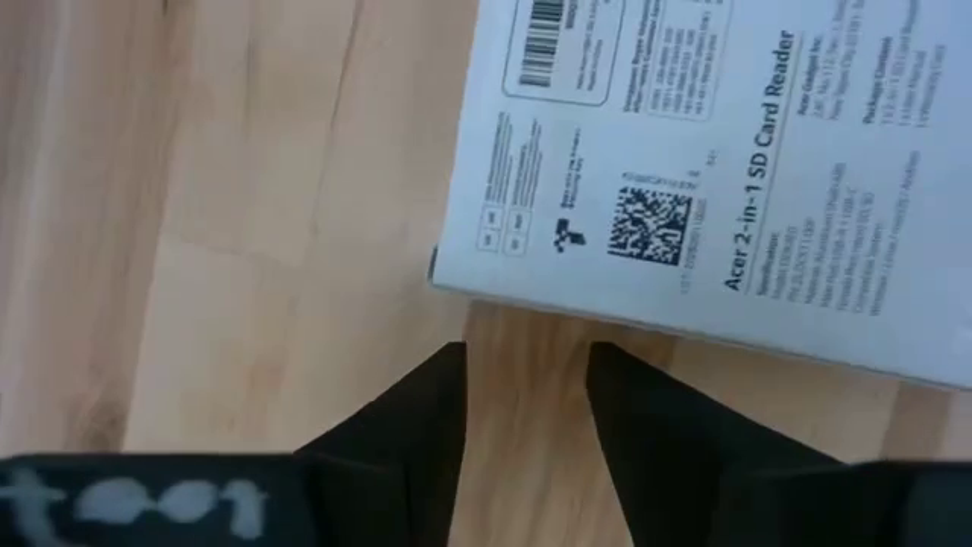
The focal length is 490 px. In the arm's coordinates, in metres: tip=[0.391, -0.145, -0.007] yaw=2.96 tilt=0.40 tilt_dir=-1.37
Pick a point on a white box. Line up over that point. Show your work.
White box: pixel (714, 173)
Where the gripper would land: (534, 364)
Gap right in the image ≈ 0.032 m
Gap up in the image ≈ 0.035 m
Image right, in the arm's axes = (cos(yaw), sin(yaw)) = (cos(2.96), sin(2.96)) = (-0.984, 0.181)
Image up, in the arm's axes = (-sin(yaw), cos(yaw)) = (-0.181, -0.984)
Move = gap right × image right + gap up × image up = 0.032 × (-0.984, 0.181) + 0.035 × (-0.181, -0.984) = (-0.038, -0.029) m
Target = tip + move = (0.391, -0.145) + (-0.038, -0.029) = (0.353, -0.174) m
Length of the move = √((-0.038)² + (-0.029)²) = 0.048 m
Lined up already (within 0.02 m)? 0.048 ≥ 0.02, so no
